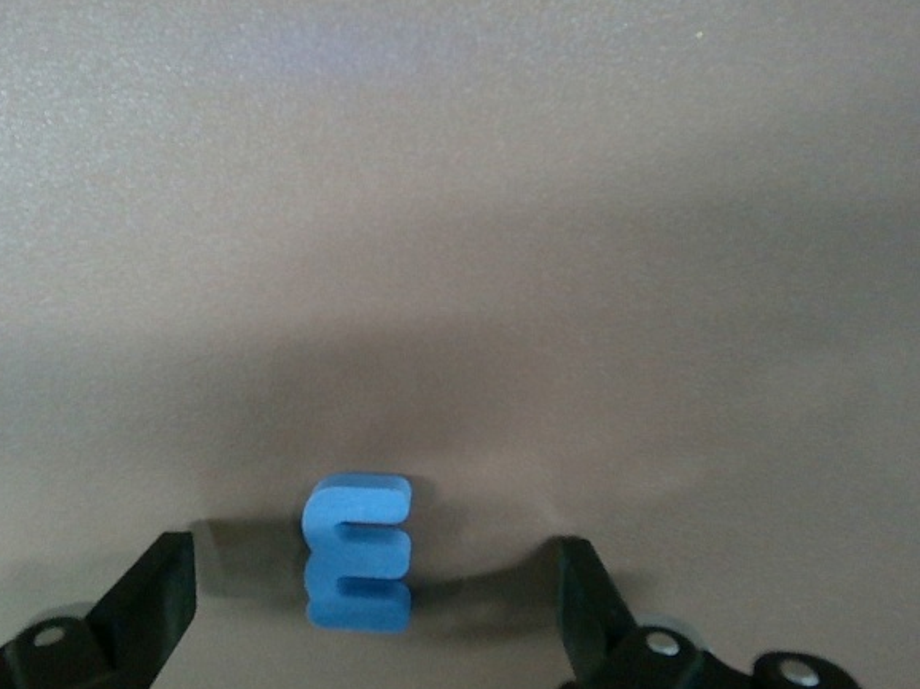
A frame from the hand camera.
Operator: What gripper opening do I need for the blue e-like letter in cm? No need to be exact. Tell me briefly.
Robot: For the blue e-like letter, the width is 2cm.
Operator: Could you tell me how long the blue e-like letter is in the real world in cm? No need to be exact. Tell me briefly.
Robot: The true length of the blue e-like letter, not its pixel size, is 4cm.
